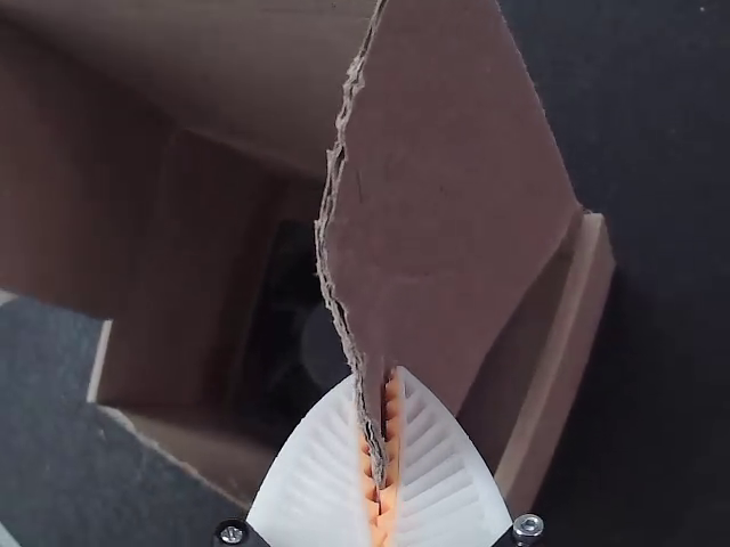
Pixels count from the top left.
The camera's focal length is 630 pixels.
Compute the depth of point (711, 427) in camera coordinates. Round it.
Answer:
About 8 in.
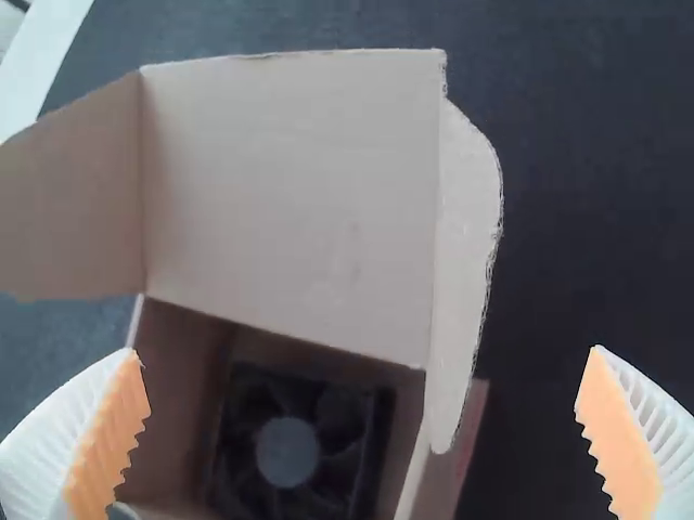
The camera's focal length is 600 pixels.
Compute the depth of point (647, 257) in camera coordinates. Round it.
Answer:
About 11 in.
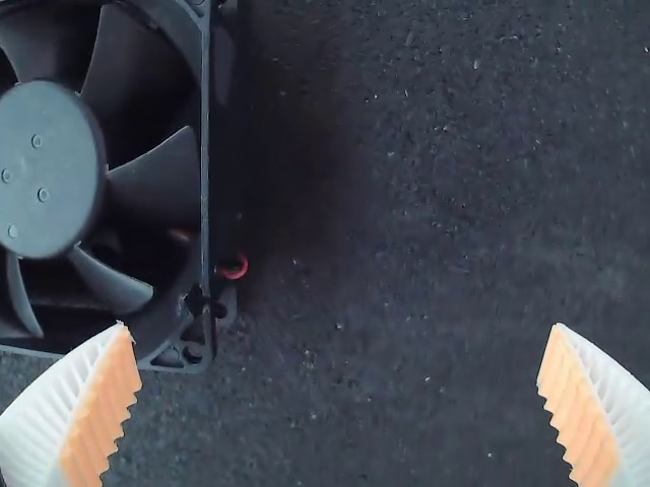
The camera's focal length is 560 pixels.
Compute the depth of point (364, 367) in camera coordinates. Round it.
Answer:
About 6 in.
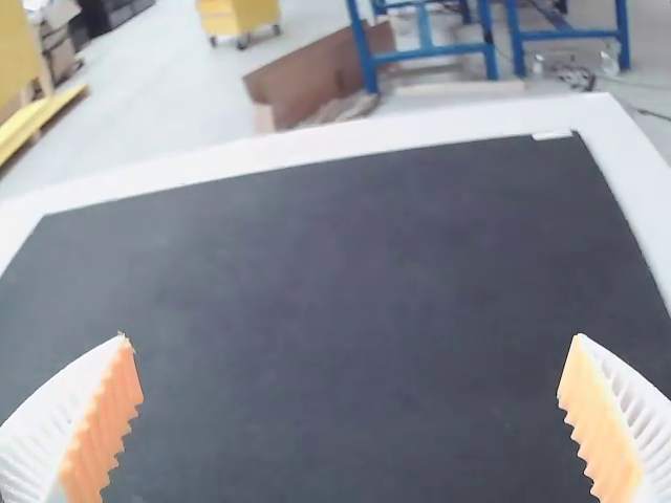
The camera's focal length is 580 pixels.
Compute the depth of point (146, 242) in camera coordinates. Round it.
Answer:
About 33 in.
